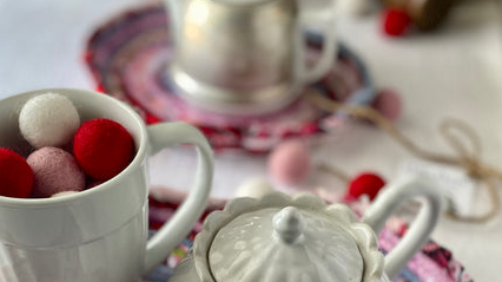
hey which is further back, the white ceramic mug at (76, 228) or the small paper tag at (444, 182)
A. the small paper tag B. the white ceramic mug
A.
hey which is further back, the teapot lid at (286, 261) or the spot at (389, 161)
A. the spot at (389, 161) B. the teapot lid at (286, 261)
A.
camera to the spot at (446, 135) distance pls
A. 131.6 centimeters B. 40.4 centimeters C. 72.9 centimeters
C.
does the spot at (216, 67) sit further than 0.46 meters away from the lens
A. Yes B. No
A.
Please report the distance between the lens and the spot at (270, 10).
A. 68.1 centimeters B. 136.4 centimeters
A.
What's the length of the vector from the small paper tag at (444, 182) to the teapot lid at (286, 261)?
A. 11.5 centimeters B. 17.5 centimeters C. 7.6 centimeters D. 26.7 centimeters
D.
